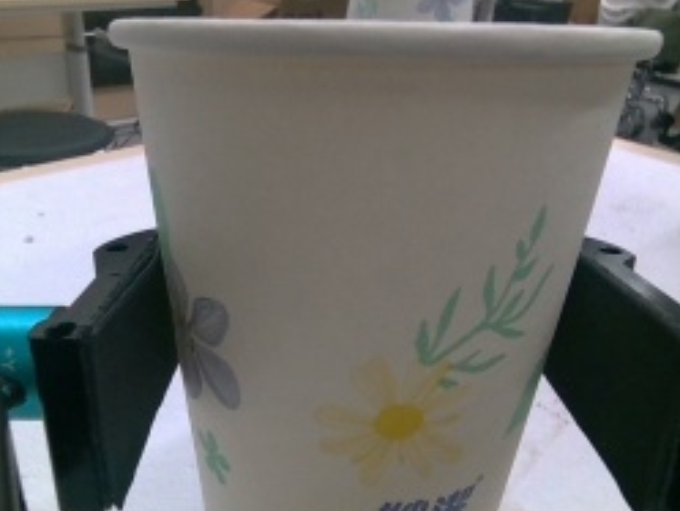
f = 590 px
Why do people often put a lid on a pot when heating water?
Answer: A lid traps heat and steam, so the water boils faster.
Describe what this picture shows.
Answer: A white paper cup printed with flowers and leaves sits between two black gripper jaws over a white tabletop, with a cluttered room behind it.
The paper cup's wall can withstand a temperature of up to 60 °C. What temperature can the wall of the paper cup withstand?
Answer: The wall of the paper cup can withstand up to 60 °C.
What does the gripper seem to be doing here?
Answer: It seems to be grasping a paper cup.
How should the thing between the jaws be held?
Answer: Gently, without squeezing it out of shape.
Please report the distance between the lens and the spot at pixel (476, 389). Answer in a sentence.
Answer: It's about 7.6 centimeters away.
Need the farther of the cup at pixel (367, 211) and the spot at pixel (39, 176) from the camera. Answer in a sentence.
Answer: It would be the spot at pixel (39, 176).
